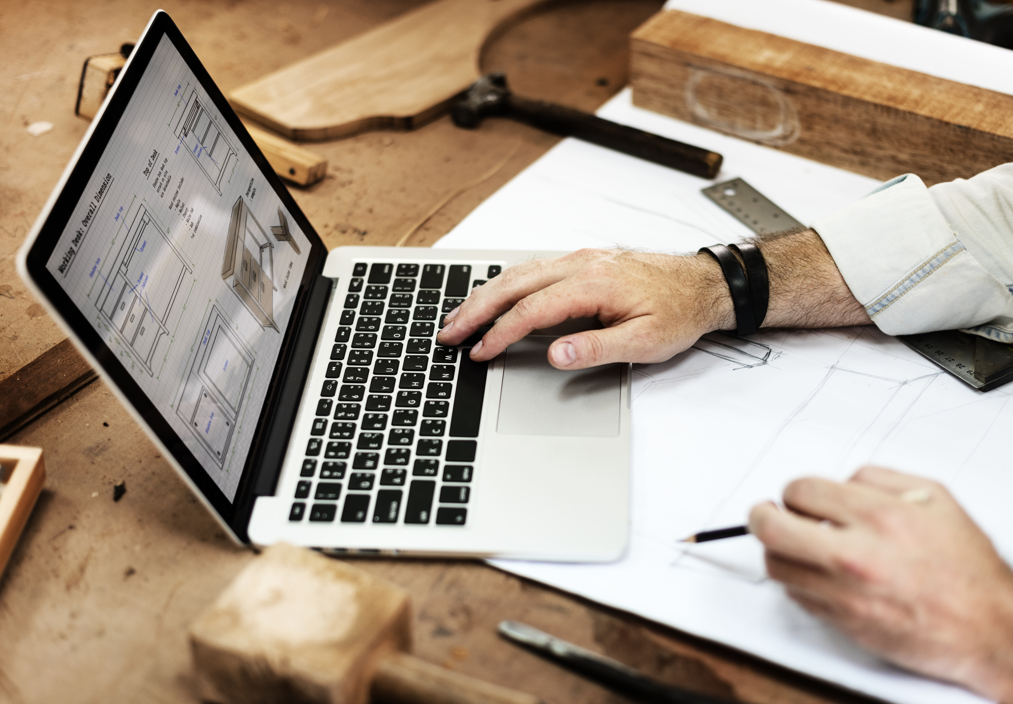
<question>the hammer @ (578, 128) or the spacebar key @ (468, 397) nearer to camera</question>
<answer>the spacebar key</answer>
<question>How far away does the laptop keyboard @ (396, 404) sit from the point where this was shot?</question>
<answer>87.4 cm</answer>
